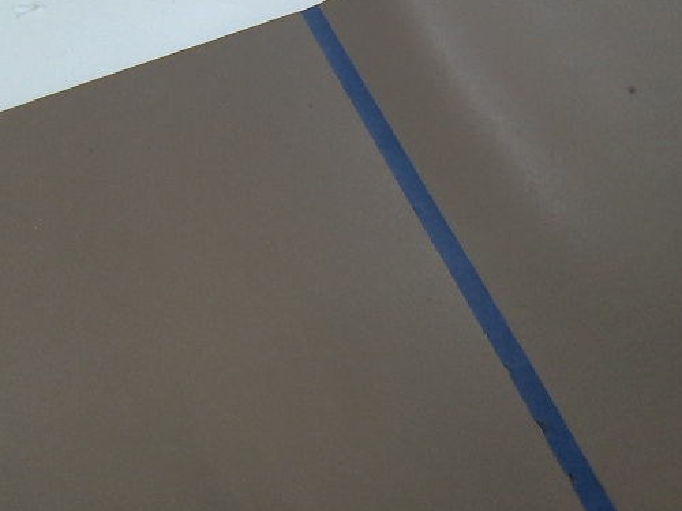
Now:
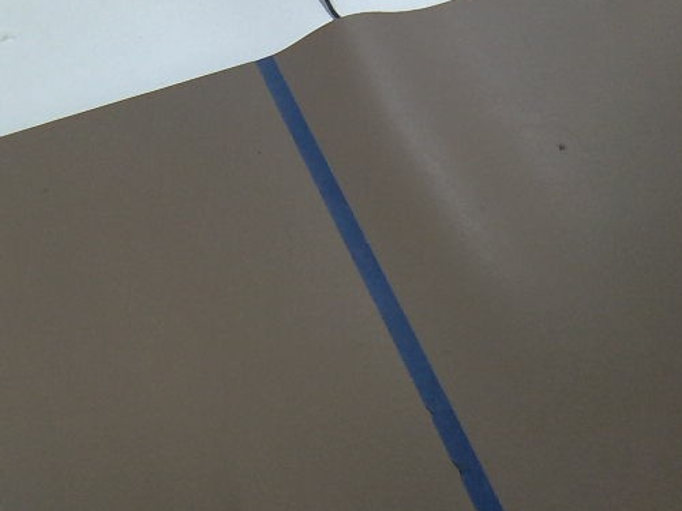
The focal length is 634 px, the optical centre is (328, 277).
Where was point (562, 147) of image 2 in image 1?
[632, 90]
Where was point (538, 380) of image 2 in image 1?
[621, 333]
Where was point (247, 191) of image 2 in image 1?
[300, 145]
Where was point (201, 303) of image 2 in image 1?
[258, 262]
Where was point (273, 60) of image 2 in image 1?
[319, 9]
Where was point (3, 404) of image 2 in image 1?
[58, 370]
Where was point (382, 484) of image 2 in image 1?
[460, 445]
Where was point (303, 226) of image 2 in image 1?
[361, 180]
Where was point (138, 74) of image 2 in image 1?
[170, 38]
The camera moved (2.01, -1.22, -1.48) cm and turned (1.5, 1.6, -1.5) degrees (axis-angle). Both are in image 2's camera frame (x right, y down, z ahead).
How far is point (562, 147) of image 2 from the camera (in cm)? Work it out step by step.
Same point in image 1: (632, 90)
Lens distortion: small
With the camera's turn undone = (632, 90) rotated by (-1.5, -1.6, 1.5) degrees = (613, 118)
Shift in x = 613 − 562 = 51 px
Pixels from centre = 613 − 328 = 285 px
Depth = (focal length × move right − pixels from centre × move ahead) / shift = (634 × 2.01 − 285 × (-1.48)) / 51 = (1274.34 − (-421.8)) / 51 = 1696.14 / 51 = 33.3 cm
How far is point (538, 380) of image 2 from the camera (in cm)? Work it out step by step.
Same point in image 1: (621, 333)
Lens distortion: small
With the camera's turn undone = (621, 333) rotated by (-1.5, -1.6, 1.5) degrees = (599, 356)
Shift in x = 599 − 538 = 61 px
Pixels from centre = 599 − 328 = 271 px
Depth = (focal length × move right − pixels from centre × move ahead) / shift = (634 × 2.01 − 271 × (-1.48)) / 61 = (1274.34 − (-401.08)) / 61 = 1675.42 / 61 = 27.5 cm
